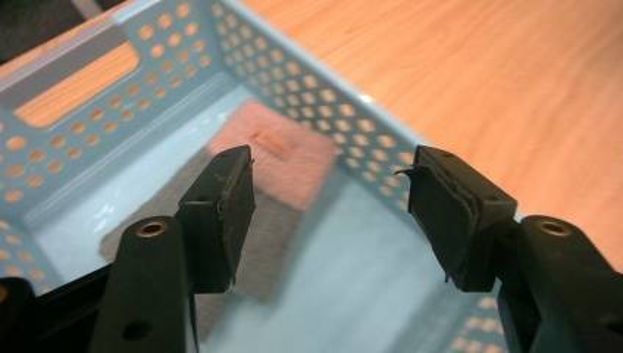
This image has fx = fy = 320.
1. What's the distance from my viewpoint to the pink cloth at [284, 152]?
21.2cm
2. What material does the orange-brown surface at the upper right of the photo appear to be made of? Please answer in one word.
Wood
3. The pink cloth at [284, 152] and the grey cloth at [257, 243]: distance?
6.2cm
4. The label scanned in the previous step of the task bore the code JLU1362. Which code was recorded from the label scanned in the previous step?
The code JLU1362
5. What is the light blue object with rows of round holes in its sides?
It is a basket with perforated sides.
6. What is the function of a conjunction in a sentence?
A conjunction joins words, phrases or clauses together.
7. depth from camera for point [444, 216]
8.8cm
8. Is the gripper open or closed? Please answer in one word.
Open
